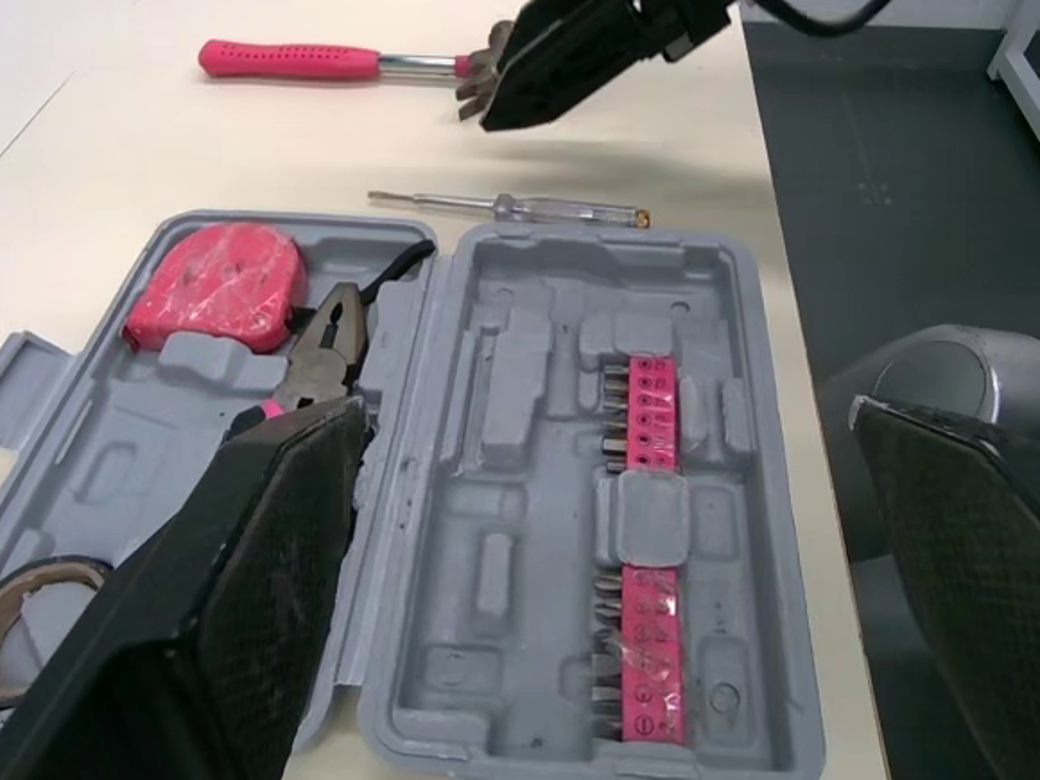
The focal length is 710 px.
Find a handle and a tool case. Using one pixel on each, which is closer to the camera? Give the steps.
Handle: pixel (219, 58), depth ≈ 38.4 cm
Tool case: pixel (483, 494), depth ≈ 22.7 cm
Compare the depths: 22.7 < 38.4
Closer to the camera: tool case
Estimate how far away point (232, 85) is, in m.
0.390
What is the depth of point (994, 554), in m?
0.071
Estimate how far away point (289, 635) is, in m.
0.072
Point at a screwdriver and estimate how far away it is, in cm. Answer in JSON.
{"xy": [546, 210], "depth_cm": 31.8}
